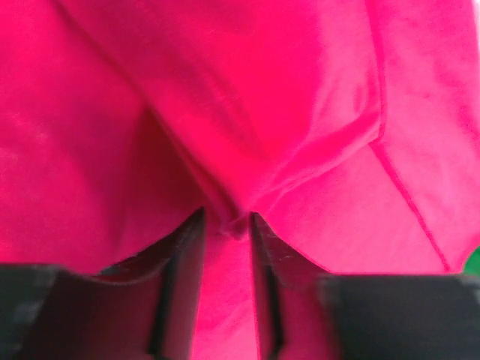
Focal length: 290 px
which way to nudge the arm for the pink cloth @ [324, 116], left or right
Right.
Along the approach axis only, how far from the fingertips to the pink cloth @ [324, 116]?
4.7 centimeters along the approach axis.
